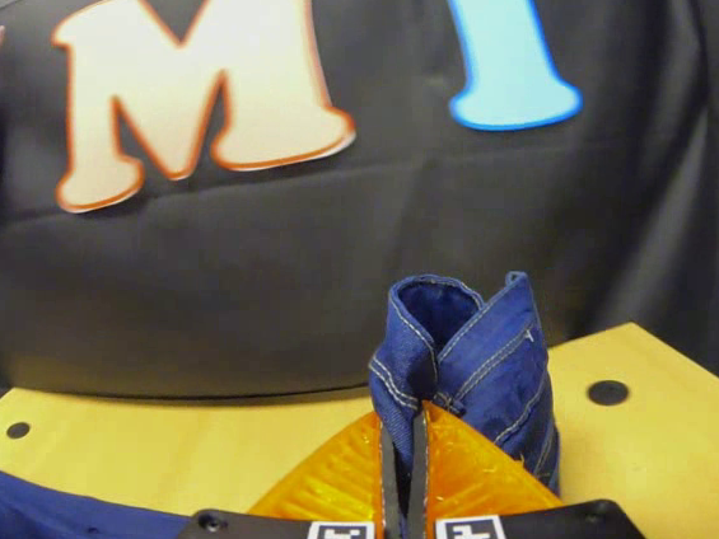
> Depth of the spot at [681, 388] from the viewer (millimetres)?
From the viewpoint of this photo, the spot at [681, 388] is 390 mm away.
> Now find how far the spot at [631, 40] is from the spot at [606, 496]. [millimetres]
The 3D distance between the spot at [606, 496] and the spot at [631, 40] comes to 699 mm.
> Looking at this photo, what's the depth of the spot at [606, 496] (millimetres)?
The spot at [606, 496] appears at a camera distance of 283 mm.
> For this photo, is the spot at [568, 196] or the spot at [345, 473] closer to the camera?
From the camera's viewpoint, the closer of the spot at [568, 196] and the spot at [345, 473] is the spot at [345, 473].
> Let me know the depth of the spot at [460, 507]. [millimetres]
The depth at the spot at [460, 507] is 79 mm.
